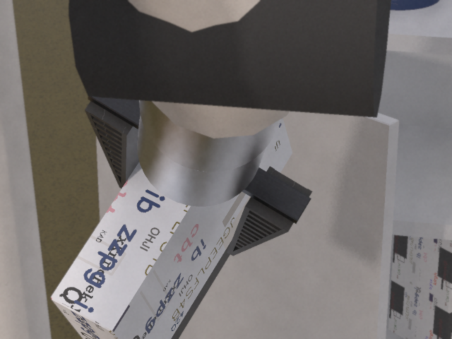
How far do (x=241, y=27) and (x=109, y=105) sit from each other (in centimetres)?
22.8

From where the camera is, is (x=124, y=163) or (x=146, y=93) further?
(x=124, y=163)

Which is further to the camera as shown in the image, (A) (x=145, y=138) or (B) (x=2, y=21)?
(A) (x=145, y=138)

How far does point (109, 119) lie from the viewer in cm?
65.1

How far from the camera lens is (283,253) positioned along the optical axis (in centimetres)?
132.0

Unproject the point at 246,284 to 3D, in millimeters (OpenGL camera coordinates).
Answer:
(21, -115, -1374)

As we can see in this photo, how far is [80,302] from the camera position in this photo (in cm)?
71.0

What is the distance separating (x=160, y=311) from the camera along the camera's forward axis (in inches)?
29.47

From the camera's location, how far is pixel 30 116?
3.749 metres

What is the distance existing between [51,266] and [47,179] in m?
0.424

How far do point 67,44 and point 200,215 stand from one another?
354.7 centimetres

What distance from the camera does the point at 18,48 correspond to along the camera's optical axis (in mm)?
4200

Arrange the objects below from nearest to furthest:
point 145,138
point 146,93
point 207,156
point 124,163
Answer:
point 146,93, point 207,156, point 145,138, point 124,163

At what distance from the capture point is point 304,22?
424 millimetres

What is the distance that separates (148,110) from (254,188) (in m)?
0.101

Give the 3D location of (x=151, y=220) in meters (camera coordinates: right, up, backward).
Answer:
(-0.039, -0.027, -0.724)

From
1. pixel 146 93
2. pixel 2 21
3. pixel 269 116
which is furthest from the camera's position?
pixel 269 116

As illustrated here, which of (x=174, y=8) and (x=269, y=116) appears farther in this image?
(x=269, y=116)

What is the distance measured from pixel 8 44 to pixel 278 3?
0.117 m

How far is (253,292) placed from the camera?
4.497ft

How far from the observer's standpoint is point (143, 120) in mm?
578

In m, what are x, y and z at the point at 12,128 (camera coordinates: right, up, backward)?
(-0.052, 0.010, -0.339)

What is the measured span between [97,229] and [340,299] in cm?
59.3
